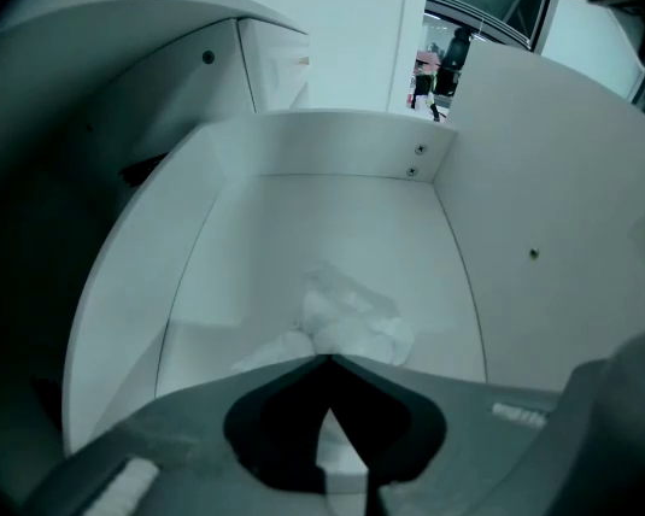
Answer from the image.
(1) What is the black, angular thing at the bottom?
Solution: It looks like part of the gripper holding the camera.
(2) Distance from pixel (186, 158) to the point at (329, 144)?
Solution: about 15.2 centimeters
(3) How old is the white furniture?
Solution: The photo doesn't show how old the furniture is.
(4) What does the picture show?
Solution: A gripper's view into an open white drawer-like compartment with a crumpled, whitish, partly see-through item inside, and part of a room visible beyond it.
